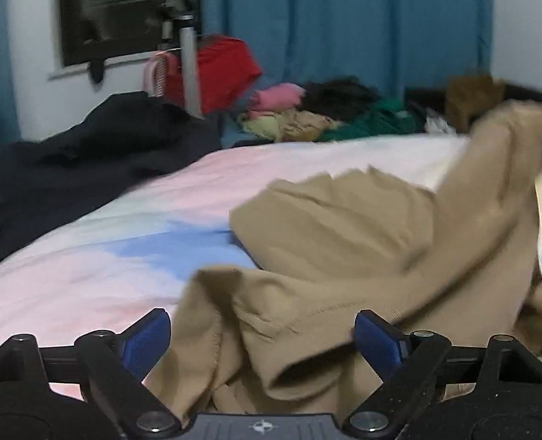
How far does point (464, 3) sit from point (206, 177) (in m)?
1.900

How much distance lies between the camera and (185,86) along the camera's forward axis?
1048 mm

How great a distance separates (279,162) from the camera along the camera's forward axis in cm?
63.2

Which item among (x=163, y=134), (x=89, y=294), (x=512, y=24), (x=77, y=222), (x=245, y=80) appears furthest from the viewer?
(x=512, y=24)

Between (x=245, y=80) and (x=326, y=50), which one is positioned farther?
(x=326, y=50)

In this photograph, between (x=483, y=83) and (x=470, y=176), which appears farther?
(x=483, y=83)

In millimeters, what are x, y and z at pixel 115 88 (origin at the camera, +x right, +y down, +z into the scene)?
(-707, -603, 1493)

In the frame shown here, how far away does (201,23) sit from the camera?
1.359 metres

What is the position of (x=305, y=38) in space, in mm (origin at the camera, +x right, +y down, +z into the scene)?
(156, -809, 1485)

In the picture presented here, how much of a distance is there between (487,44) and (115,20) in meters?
2.025

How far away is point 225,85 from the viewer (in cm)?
122.5

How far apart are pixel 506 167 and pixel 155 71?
44.74 inches

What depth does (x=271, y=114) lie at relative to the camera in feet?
4.563

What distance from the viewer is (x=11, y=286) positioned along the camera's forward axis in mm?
327

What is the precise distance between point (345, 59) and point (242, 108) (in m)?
0.560

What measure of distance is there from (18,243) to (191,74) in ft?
2.640

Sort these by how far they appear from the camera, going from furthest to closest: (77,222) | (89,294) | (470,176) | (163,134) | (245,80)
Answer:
(245,80) > (163,134) > (77,222) > (89,294) > (470,176)

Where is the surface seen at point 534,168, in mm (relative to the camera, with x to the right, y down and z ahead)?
(173, -34, 193)

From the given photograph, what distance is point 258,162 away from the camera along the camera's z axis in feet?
2.074

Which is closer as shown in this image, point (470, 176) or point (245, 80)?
point (470, 176)

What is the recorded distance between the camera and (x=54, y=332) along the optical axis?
10.87 inches

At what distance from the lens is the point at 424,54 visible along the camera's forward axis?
1.647m

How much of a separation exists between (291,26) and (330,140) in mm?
607
